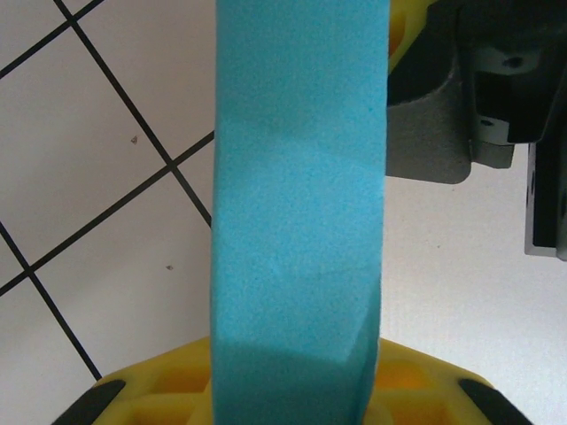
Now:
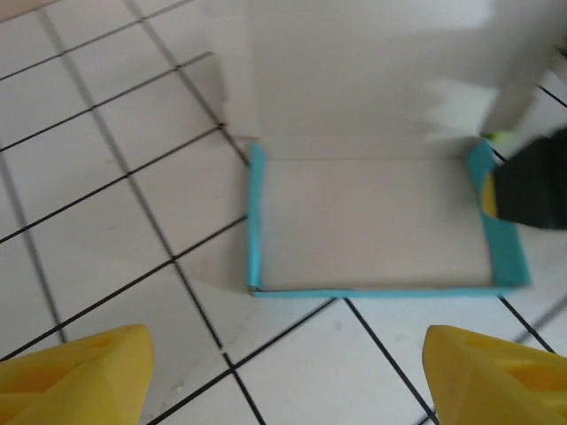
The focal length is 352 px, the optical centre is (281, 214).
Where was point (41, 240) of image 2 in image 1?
[61, 290]
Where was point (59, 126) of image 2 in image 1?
[23, 65]
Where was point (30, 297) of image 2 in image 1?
[75, 381]
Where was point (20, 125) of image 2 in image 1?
out of view
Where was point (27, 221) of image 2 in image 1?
[28, 258]
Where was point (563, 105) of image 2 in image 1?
out of view
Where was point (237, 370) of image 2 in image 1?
out of view
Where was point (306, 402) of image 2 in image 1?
out of view
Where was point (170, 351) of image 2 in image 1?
out of view
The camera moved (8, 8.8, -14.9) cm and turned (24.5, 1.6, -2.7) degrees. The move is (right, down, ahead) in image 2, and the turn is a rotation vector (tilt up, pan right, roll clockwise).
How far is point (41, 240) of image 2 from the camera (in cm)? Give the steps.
In image 1: (61, 290)
Lens distortion: small
Corrected for the turn = (61, 290) rotated by (-24.5, -1.6, 2.7) degrees = (-10, 465)
Shift in y = 465 - 240 = 225 px
Pixels from centre = 465 - 214 = 251 px
Depth = (focal length * move down - pixels from centre * move ahead) / shift = (352 * 8.8 - 251 * (-14.9)) / 225 = (3097.6 - (-3739.9)) / 225 = 6837.5 / 225 = 30.4 cm
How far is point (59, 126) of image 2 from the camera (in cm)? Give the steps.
In image 1: (23, 65)
Lens distortion: small
Corrected for the turn = (23, 65) rotated by (-24.5, -1.6, 2.7) degrees = (34, 211)
Shift in y = 211 - 126 = 85 px
Pixels from centre = 211 - 214 = -3 px
Depth = (focal length * move down - pixels from centre * move ahead) / shift = (352 * 8.8 - (-3) * (-14.9)) / 85 = (3097.6 - 44.7) / 85 = 3052.9 / 85 = 35.9 cm
